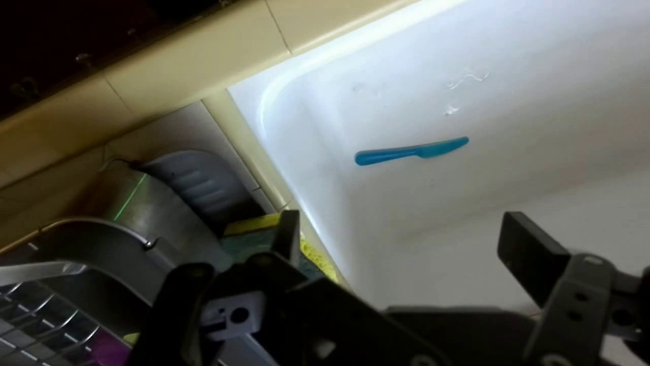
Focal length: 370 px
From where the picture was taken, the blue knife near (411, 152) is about 56.7 centimeters away.
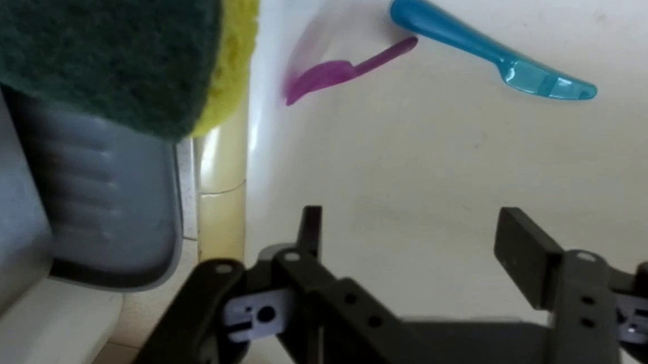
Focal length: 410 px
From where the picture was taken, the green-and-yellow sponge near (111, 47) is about 8.8 centimeters away.
